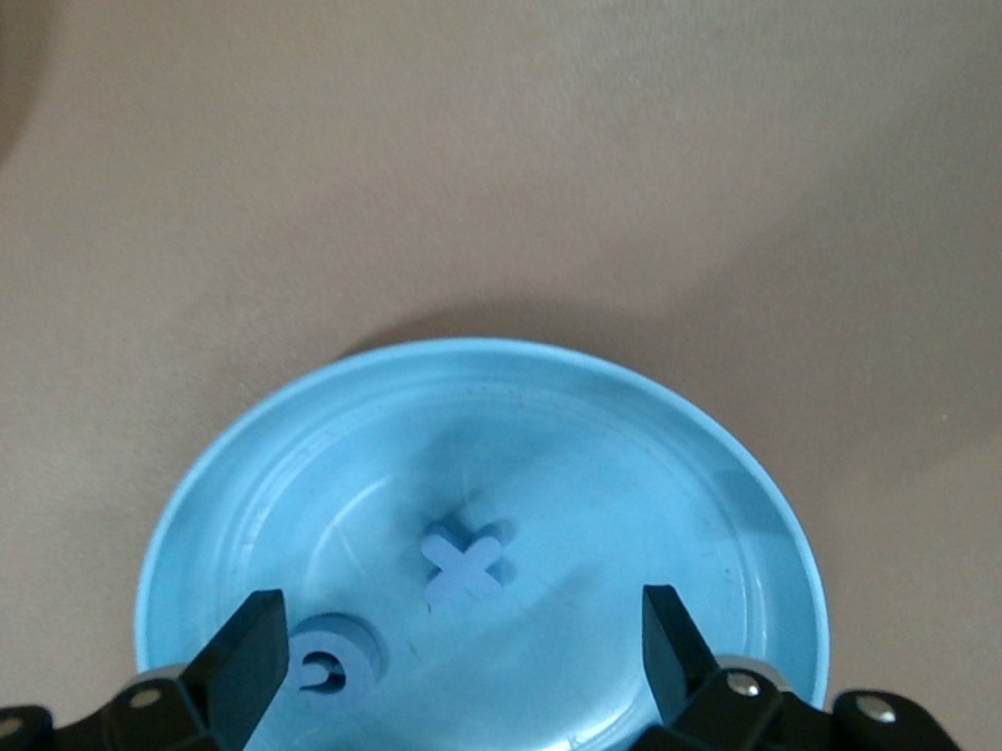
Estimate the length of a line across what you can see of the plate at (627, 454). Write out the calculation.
Actual size ≈ 17.6 cm
Edges: (151, 545), (808, 545)
Size in the image = 808 - 151 = 657 px
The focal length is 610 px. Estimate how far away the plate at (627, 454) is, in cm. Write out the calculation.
Depth = focal length * actual size / size in the image = 610 * 17.6 / 657 = 16.3 cm
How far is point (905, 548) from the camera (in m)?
0.190
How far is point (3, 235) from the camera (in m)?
0.173
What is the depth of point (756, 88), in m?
0.160
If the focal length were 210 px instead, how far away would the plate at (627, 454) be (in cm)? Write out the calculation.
Depth = focal length * actual size / size in the image = 210 * 17.6 / 657 = 5.6 cm
